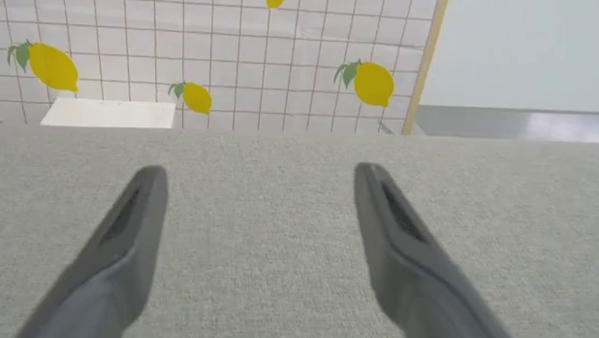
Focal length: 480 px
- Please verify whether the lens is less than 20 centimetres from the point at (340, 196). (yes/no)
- No
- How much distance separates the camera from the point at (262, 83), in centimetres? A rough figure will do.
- About 88 centimetres
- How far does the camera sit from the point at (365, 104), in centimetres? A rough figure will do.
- About 95 centimetres
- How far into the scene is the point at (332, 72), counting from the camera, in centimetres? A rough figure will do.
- About 90 centimetres
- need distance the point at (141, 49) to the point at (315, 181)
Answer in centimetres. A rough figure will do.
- About 60 centimetres
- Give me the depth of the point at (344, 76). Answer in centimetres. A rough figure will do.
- About 90 centimetres
